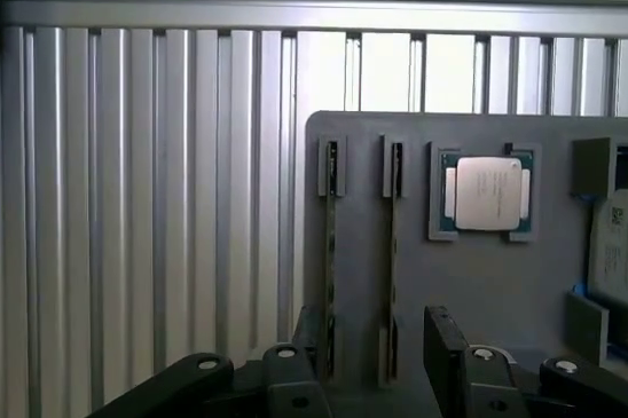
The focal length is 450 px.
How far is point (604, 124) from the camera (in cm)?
27.1
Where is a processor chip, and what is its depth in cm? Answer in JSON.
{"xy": [489, 183], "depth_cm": 25.8}
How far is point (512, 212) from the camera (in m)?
0.259
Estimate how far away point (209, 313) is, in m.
0.283
